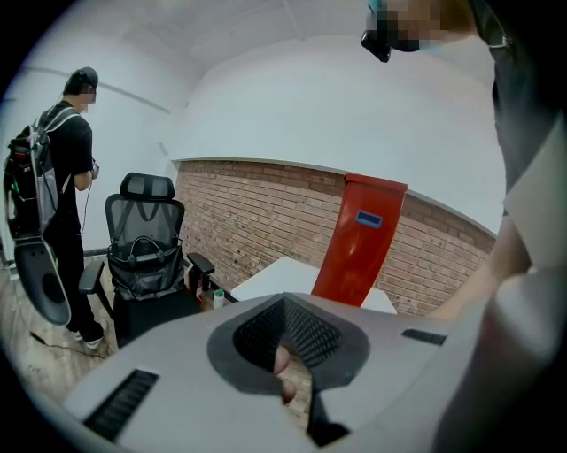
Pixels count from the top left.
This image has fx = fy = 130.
Quick one: depth of the surface at (329, 259)? Answer in cm. Roughly is fine. Just the number.

42

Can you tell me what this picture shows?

It is a wide-angle view of a room with a partly brick wall, an office chair, a tall red object by a white table, a person standing on the left wearing a backpack, and part of another person close by on the right.

Has the surface at (209, 135) got more than 58cm of space between it and the camera? Answer yes or no.

Yes

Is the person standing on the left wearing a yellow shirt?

No, that person's shirt is black.

I'm trying to tell which is farther from the camera, the point near (361, 243) or the surface at (306, 234).

surface at (306, 234)

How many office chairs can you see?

There is one office chair.

How far away does the surface at (299, 229) sit from the point where this was shot? Answer in cm. Roughly is fine. Just the number.

101

